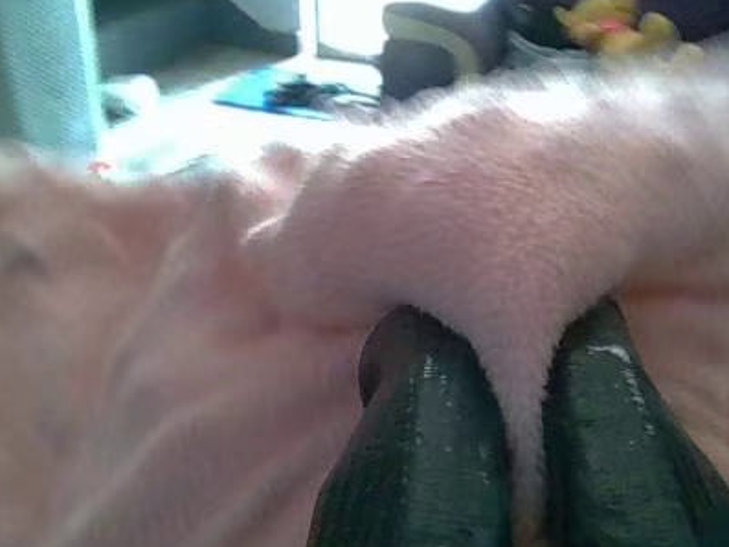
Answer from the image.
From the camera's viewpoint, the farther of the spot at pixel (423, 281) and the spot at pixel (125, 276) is the spot at pixel (125, 276).
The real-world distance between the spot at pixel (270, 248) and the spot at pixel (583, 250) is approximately 0.049m.
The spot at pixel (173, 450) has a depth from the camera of 0.101m.
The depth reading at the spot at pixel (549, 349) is 0.070m.
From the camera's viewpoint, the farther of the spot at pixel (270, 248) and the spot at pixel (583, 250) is the spot at pixel (270, 248).
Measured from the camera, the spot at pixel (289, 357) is 0.110m away.
